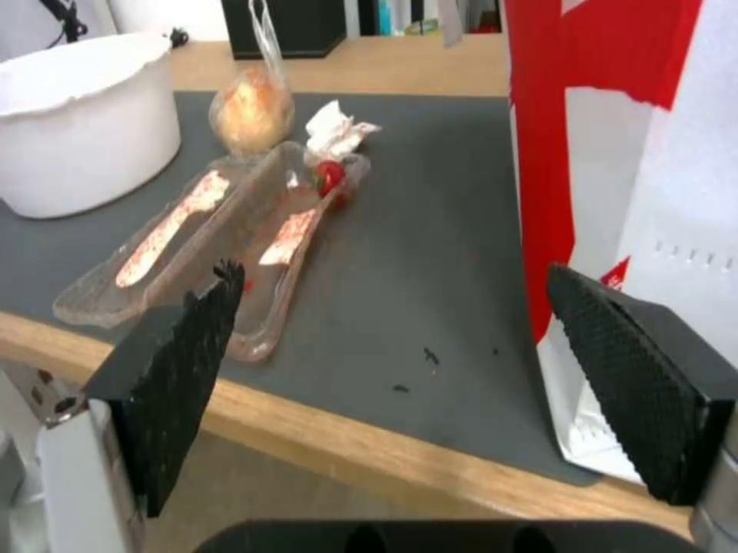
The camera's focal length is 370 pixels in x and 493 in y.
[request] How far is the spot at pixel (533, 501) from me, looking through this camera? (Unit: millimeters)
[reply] 181
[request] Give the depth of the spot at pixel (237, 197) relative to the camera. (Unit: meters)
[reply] 0.338
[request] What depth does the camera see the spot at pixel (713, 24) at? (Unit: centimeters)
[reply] 10.8
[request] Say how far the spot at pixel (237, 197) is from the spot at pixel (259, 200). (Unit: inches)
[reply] 0.9
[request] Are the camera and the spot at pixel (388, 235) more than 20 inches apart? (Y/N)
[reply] N.
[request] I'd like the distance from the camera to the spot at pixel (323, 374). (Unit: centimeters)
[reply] 24.2
